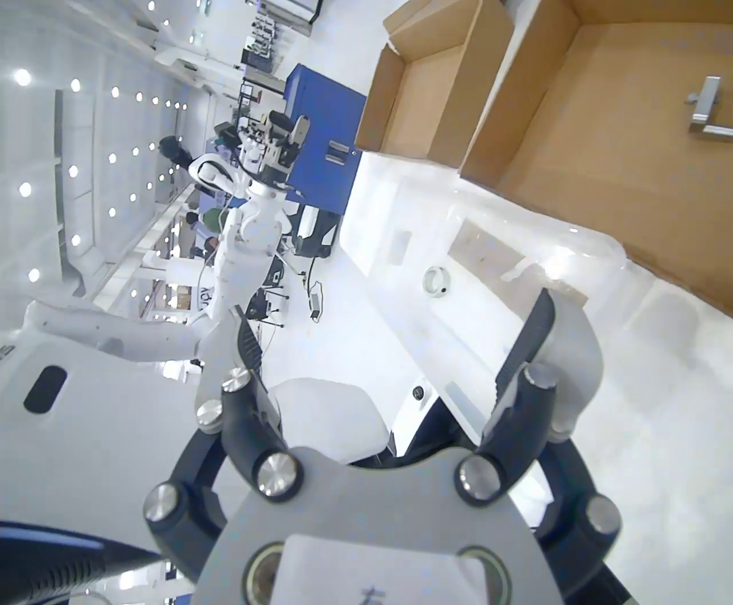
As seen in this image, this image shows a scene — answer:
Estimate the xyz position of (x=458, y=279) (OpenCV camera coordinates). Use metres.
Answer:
(0.122, -0.015, 0.404)

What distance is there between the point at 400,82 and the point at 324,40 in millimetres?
4463

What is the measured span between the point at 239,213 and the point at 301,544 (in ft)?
2.003

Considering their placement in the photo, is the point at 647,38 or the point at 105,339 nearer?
the point at 647,38

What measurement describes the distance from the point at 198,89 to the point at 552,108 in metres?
7.740

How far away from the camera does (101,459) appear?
245 mm

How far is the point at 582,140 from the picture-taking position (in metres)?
0.279

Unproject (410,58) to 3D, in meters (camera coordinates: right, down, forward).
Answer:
(0.073, -0.498, 0.573)

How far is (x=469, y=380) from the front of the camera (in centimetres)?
36.4

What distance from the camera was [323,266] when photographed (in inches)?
105.63

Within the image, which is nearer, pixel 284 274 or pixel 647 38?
pixel 647 38

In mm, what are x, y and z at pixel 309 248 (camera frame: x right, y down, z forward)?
(-583, -366, 2440)

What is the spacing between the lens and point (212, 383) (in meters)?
0.085

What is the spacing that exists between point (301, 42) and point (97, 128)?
12.363 ft

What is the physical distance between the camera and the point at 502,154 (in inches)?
13.34

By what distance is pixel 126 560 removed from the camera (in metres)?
0.243

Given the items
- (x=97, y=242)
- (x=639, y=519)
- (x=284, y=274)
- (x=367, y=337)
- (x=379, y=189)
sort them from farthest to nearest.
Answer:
(x=97, y=242)
(x=284, y=274)
(x=367, y=337)
(x=379, y=189)
(x=639, y=519)

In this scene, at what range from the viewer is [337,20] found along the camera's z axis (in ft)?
11.221

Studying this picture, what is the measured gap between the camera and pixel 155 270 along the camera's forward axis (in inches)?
185.61

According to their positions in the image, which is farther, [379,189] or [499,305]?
[379,189]

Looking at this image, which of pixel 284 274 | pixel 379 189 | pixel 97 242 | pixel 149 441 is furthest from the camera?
pixel 97 242

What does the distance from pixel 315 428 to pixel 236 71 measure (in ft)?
22.525

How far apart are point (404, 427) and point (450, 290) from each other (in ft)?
2.561
